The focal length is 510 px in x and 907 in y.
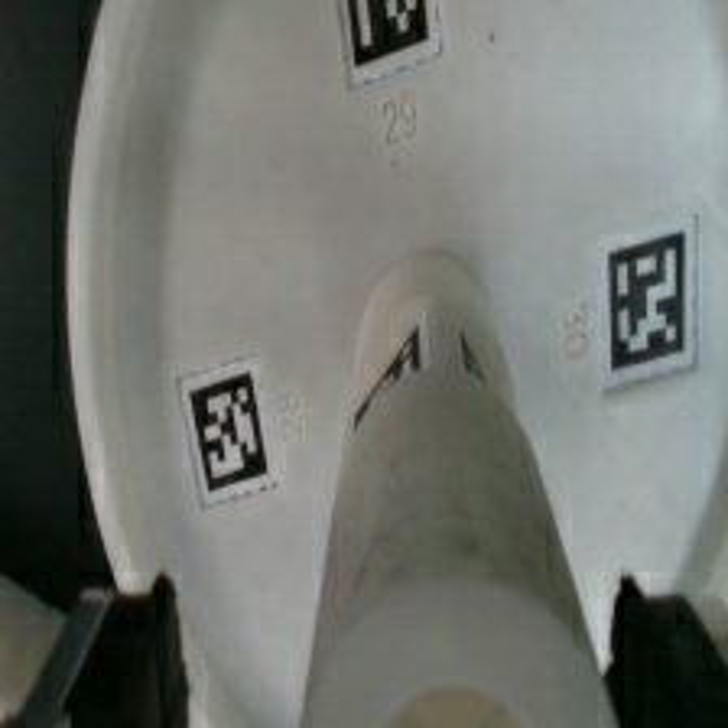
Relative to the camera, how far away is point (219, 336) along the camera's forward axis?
157 millimetres

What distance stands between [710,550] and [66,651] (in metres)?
0.170

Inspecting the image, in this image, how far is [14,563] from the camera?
0.595ft

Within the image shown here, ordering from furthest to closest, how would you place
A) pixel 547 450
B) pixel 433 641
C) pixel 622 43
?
1. pixel 547 450
2. pixel 622 43
3. pixel 433 641

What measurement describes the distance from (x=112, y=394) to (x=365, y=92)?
3.60 inches

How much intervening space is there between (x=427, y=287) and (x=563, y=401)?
0.162ft

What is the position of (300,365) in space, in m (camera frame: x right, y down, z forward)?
(-0.021, 0.001, 0.157)

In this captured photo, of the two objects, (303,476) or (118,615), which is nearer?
(118,615)

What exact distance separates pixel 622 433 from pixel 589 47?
0.064 meters

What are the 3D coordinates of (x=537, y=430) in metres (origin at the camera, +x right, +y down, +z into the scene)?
(0.051, 0.012, 0.156)

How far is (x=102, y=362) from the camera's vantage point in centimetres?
15.2

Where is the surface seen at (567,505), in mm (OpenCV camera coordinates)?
(61, 26, 160)

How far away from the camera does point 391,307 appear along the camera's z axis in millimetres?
139

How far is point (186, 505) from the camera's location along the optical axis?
0.168 metres

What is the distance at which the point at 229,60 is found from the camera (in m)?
0.141

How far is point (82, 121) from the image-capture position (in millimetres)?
134

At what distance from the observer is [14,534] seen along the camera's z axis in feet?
0.587

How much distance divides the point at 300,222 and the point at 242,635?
3.30 inches

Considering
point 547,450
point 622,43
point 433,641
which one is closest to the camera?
point 433,641

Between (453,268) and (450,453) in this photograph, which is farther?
(453,268)

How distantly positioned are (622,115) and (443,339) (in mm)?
65

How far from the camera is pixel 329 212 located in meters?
0.148

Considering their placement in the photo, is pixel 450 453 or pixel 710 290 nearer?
pixel 450 453
